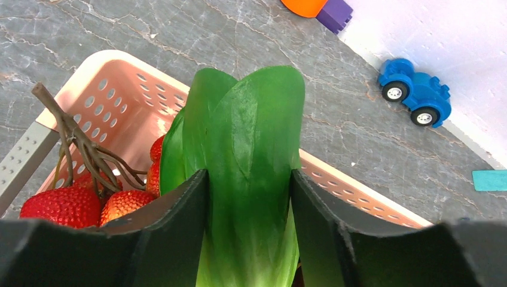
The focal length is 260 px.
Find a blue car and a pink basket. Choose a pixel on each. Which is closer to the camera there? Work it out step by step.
Blue car: at (412, 88), depth ≈ 29.7 cm
Pink basket: at (124, 98), depth ≈ 20.9 cm
Depths: 20.9 < 29.7
Answer: pink basket
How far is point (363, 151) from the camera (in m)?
0.295
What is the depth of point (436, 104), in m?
0.297
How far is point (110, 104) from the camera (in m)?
0.195
